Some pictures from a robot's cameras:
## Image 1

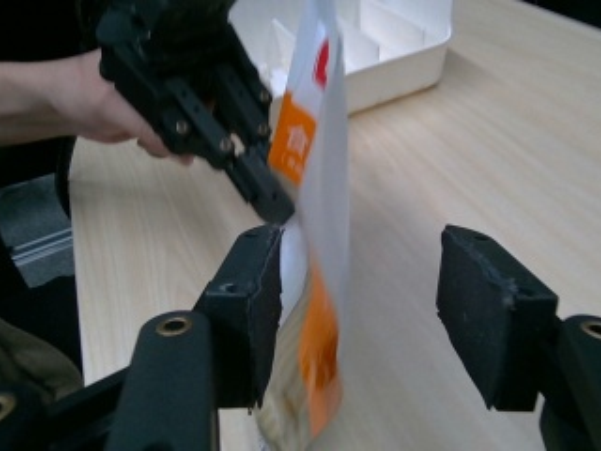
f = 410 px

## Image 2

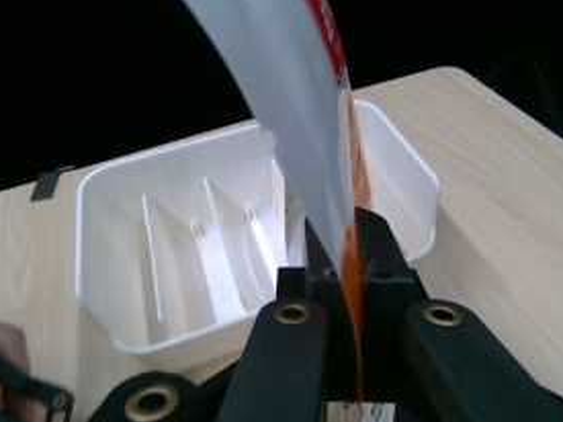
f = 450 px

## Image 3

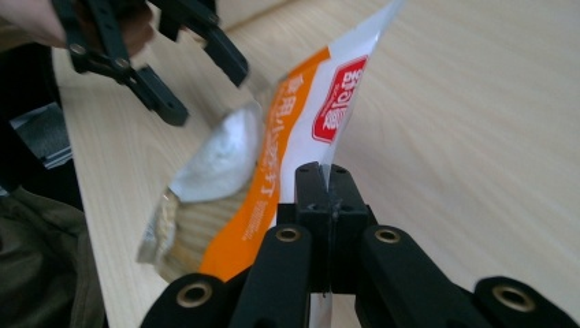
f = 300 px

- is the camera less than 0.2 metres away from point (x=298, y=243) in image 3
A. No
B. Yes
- B
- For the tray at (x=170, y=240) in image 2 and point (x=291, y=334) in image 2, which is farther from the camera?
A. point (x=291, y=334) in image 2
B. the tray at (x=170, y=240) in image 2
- B
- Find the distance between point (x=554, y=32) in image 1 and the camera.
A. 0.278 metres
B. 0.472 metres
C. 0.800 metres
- B
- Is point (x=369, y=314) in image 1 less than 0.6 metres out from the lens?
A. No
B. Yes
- B
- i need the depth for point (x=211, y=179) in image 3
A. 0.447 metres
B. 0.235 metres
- B
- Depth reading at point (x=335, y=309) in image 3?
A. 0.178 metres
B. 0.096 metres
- A
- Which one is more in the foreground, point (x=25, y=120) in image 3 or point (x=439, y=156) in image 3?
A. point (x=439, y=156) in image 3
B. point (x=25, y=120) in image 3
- A
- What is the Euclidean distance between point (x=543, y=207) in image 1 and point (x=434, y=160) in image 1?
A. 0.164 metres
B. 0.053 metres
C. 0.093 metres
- C
